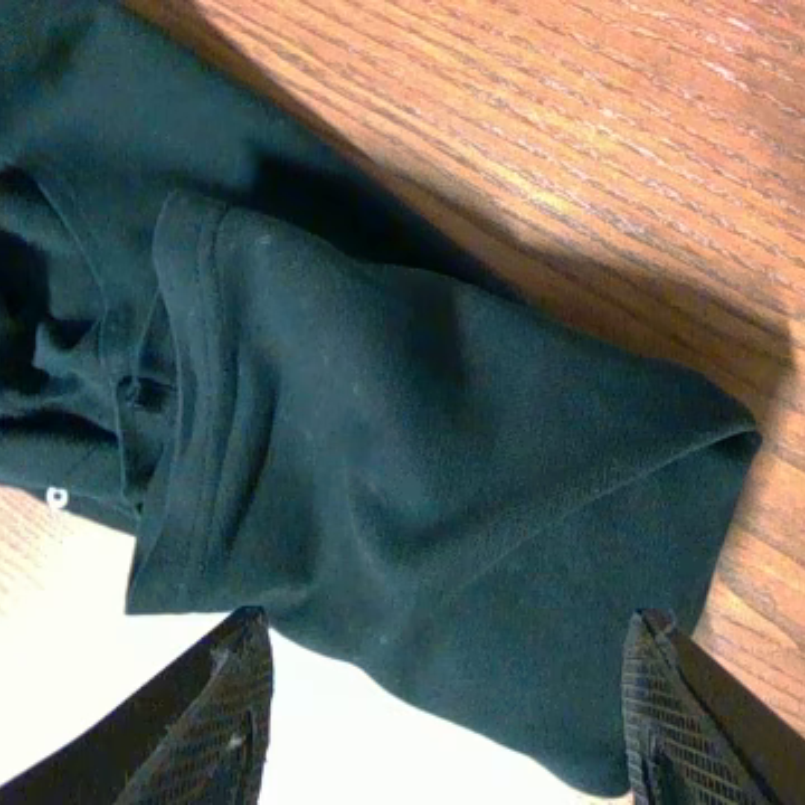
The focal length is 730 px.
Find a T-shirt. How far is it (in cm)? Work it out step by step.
Location: (106, 302)
Edge pixels: (127, 591), (313, 135)
Apparent size = √((313 - 127)² + (591 - 135)²) = 492 px
Real size ≈ 15.6 cm
Distance from the camera = focal length · real size / apparent size = 730 · 15.6 / 492 = 23.1 cm
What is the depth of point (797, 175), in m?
0.20
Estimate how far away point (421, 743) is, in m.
0.28
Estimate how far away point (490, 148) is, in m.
0.22
